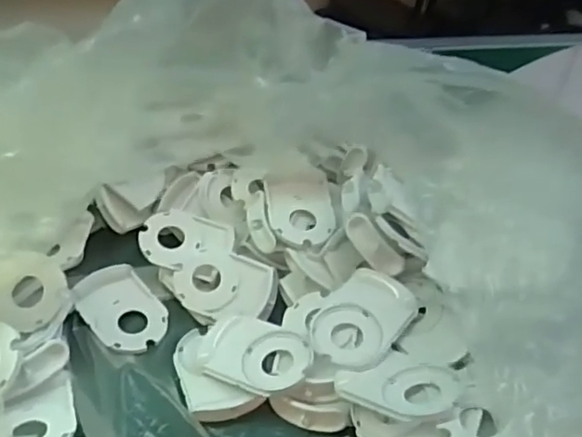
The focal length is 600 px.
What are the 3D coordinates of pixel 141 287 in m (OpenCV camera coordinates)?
(-0.127, 0.059, 0.507)

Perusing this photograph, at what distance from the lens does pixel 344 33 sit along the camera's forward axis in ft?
1.777

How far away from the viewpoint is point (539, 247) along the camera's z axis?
1.311 feet

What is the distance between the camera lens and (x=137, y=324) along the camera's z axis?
0.482 meters

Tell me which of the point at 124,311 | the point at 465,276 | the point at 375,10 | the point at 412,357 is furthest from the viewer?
the point at 375,10

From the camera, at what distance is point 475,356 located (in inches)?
14.58

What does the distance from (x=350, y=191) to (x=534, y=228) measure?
0.142 meters

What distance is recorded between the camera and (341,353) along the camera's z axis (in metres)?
0.430

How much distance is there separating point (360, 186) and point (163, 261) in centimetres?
17.7

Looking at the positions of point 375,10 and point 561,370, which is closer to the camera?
point 561,370

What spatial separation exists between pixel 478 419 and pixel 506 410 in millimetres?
38

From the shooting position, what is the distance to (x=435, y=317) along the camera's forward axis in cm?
45.0

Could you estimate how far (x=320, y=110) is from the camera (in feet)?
1.702

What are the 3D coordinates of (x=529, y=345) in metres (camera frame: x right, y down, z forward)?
(0.142, 0.075, 0.355)

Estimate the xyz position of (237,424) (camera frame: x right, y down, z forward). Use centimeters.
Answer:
(-3.8, 14.7, 42.8)

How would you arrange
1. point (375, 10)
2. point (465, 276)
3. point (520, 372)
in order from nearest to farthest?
point (520, 372) < point (465, 276) < point (375, 10)

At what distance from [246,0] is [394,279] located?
0.271 m

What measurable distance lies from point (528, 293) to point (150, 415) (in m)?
0.260

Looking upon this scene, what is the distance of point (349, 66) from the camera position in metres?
0.496

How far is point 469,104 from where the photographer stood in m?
0.481

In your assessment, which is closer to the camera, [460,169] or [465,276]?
[465,276]

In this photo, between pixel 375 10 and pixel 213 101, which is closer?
pixel 213 101

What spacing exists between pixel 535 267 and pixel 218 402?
0.234m
